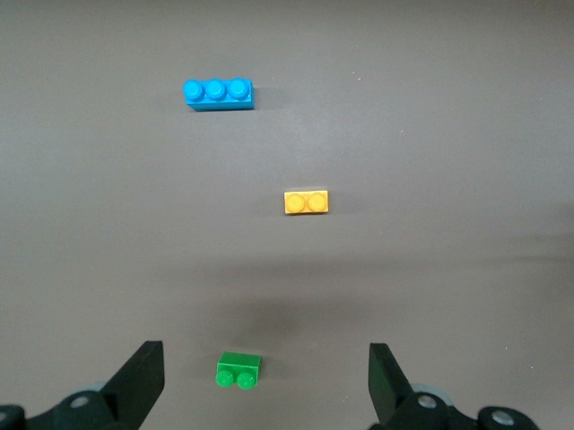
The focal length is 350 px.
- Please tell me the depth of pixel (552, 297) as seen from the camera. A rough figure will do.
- 54 cm
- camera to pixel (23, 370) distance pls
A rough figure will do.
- 58 cm
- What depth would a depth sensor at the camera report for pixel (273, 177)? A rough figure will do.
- 54 cm
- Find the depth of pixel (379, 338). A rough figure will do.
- 56 cm
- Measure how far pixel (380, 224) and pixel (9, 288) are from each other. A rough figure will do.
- 61 cm
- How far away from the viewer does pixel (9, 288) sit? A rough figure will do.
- 56 cm
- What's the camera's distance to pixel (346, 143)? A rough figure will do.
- 53 cm
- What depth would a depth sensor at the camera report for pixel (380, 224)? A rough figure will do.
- 54 cm
